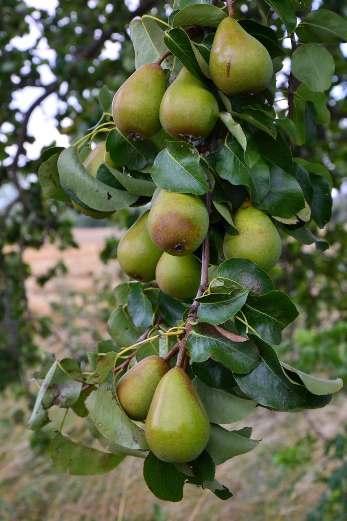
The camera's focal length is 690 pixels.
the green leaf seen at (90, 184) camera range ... 68.6 cm
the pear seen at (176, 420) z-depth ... 56.6 cm
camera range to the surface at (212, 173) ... 64.5 cm
